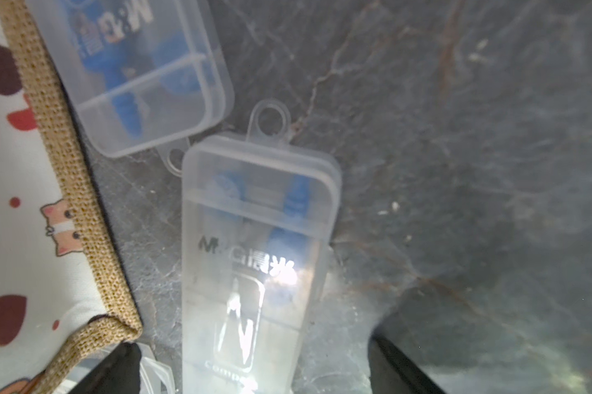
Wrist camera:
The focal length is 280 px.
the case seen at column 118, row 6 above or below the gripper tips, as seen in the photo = Above.
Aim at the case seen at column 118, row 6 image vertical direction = Up.
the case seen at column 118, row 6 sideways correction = Left: 4 cm.
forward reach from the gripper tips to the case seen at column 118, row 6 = 3 cm.
